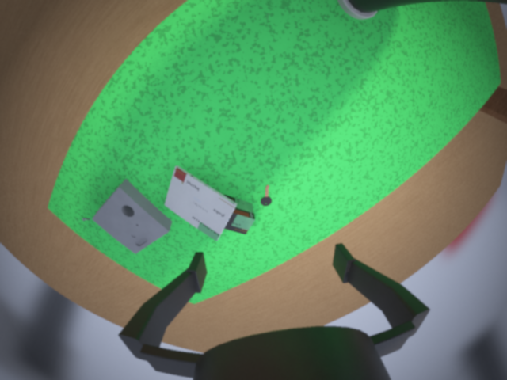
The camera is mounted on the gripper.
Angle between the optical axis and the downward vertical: 33°
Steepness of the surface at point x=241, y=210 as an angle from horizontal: 90°
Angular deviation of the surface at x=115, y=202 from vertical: 90°
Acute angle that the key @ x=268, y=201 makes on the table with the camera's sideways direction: 78°
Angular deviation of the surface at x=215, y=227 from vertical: 64°
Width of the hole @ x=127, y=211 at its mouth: 3.4 cm
